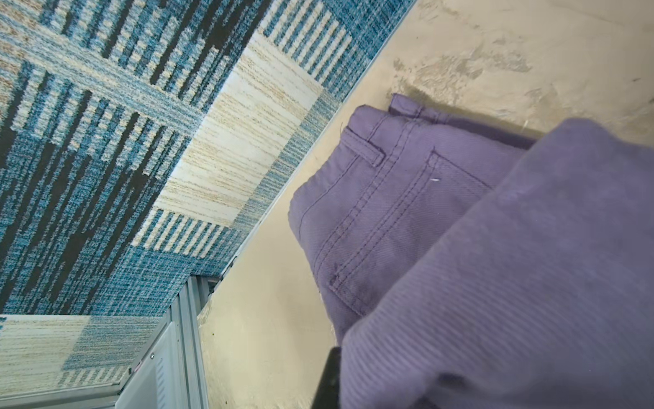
The distance between the lens and pixel (57, 352) is 481 mm.
The distance between the lens and pixel (129, 168) is 361 mm.
The distance between the lens and pixel (150, 182) is 381 mm.
The distance between the lens and pixel (243, 339) is 354 mm.
The distance between the lens and pixel (99, 73) is 299 mm.
The distance between the lens and pixel (209, 190) is 422 mm.
Pixel (588, 55) appears at a camera distance of 174 mm.
